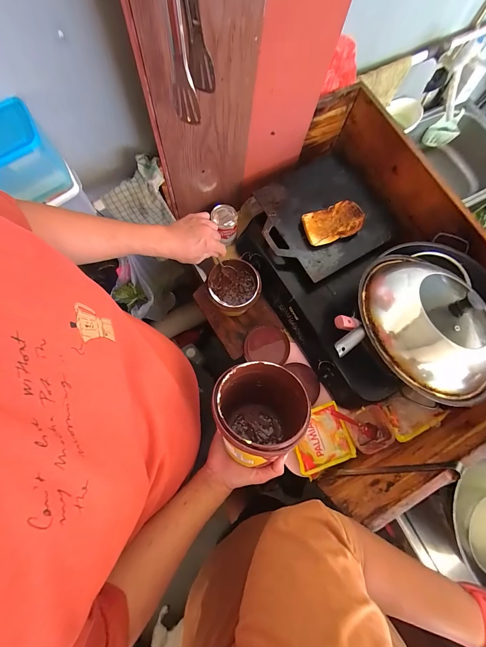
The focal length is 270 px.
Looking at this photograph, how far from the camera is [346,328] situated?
1.626 ft

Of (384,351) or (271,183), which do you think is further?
(271,183)

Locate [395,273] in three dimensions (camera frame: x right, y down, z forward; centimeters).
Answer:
(31.4, -10.4, 55.5)

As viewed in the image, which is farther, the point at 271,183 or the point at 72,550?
the point at 271,183

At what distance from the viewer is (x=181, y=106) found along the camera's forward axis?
427 millimetres

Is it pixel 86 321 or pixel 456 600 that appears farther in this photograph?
pixel 456 600

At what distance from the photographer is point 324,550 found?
1.040ft

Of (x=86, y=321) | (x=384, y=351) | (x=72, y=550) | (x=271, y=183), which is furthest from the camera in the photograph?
(x=271, y=183)

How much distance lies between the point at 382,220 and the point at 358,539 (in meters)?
0.746

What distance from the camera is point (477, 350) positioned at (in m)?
0.529

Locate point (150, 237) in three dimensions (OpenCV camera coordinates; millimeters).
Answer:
(-163, -152, 475)

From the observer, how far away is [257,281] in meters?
0.676

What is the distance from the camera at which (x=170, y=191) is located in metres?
0.673

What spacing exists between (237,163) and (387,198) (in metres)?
0.429

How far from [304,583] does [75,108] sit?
860mm

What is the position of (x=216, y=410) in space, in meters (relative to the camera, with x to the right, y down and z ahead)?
(-0.034, 0.113, 0.350)

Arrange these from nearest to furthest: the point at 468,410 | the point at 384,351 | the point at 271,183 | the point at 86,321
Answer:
the point at 86,321, the point at 384,351, the point at 468,410, the point at 271,183

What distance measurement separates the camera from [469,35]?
773mm

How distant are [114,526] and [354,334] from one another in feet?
1.401

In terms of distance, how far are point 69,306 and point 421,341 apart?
60.1cm

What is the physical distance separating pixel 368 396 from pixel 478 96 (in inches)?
53.63

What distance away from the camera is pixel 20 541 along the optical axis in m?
0.162

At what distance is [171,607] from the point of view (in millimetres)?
1183
